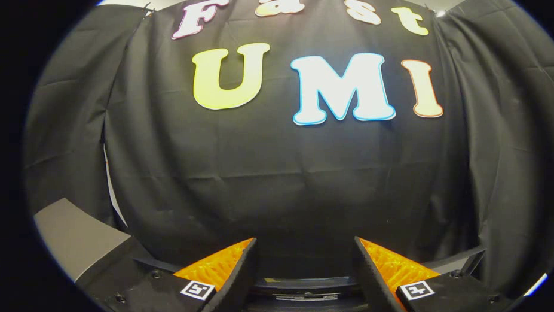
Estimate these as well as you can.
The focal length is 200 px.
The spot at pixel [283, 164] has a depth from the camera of 65.9 centimetres.
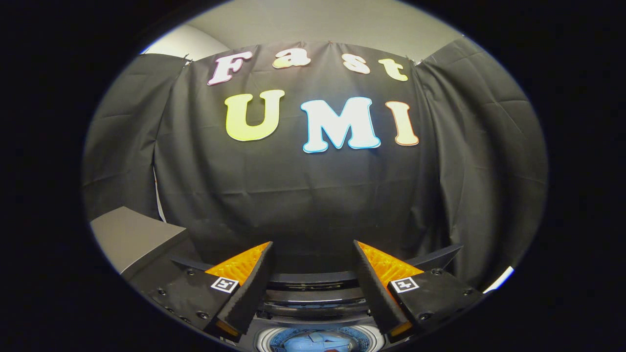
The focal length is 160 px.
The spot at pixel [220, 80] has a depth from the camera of 63.8 centimetres.
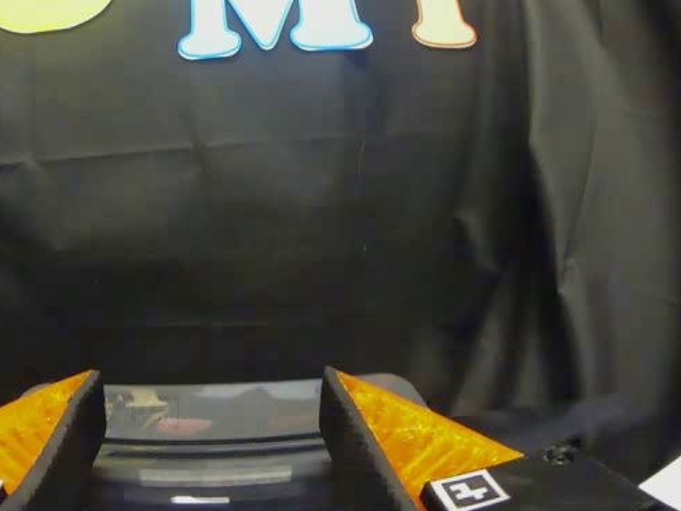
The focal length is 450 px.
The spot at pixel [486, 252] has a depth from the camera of 100.9 centimetres.
